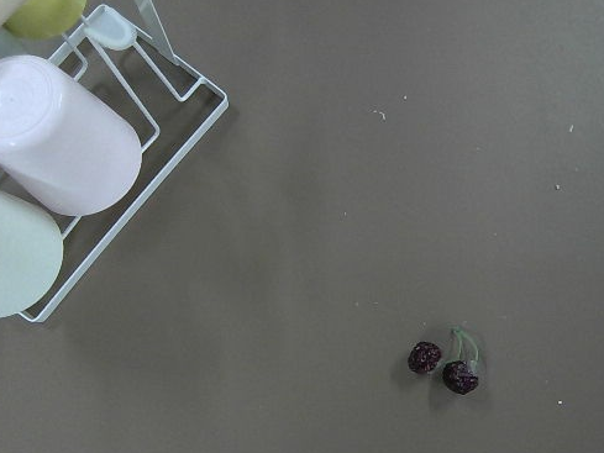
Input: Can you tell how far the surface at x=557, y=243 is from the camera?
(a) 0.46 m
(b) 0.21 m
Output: a
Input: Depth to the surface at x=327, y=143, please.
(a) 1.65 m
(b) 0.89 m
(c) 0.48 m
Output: c
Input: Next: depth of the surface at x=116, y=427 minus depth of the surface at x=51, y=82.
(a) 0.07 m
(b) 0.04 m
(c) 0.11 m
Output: c
